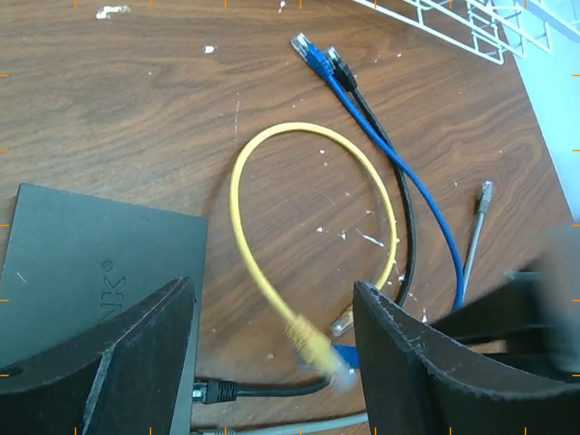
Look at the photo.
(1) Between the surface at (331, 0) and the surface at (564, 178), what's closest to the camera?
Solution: surface at (331, 0)
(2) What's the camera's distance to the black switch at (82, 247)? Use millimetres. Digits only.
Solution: 214
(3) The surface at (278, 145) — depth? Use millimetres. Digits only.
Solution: 333
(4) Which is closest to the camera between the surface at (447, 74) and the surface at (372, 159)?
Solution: surface at (372, 159)
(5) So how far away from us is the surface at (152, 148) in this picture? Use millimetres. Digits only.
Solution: 272
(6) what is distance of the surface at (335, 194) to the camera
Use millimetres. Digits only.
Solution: 359
